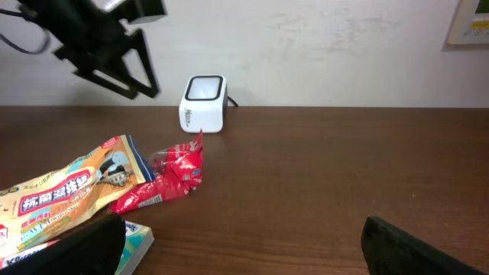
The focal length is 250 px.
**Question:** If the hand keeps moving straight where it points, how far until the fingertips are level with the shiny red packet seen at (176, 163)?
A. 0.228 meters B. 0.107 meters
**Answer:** A

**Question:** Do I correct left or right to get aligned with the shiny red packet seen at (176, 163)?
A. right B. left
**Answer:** B

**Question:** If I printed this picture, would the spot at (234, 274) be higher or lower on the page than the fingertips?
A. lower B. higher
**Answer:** A

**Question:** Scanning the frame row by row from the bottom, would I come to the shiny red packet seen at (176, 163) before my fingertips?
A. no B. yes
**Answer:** A

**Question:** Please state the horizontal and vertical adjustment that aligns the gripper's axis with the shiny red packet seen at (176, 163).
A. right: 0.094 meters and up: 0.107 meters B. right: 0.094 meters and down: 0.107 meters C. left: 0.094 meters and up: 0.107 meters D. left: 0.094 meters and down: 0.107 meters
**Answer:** D

